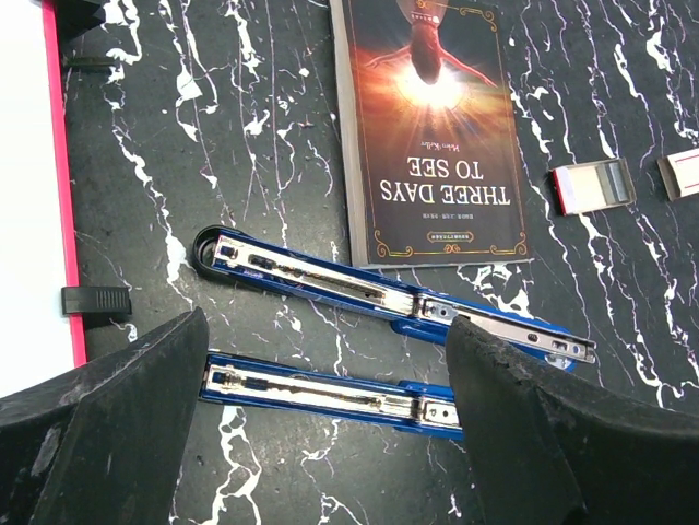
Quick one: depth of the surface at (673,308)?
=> 41.7 cm
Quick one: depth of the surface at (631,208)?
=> 41.8 cm
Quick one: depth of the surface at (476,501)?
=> 32.3 cm
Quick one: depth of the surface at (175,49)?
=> 29.6 cm
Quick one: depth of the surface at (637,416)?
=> 7.3 cm
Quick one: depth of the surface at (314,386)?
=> 26.9 cm
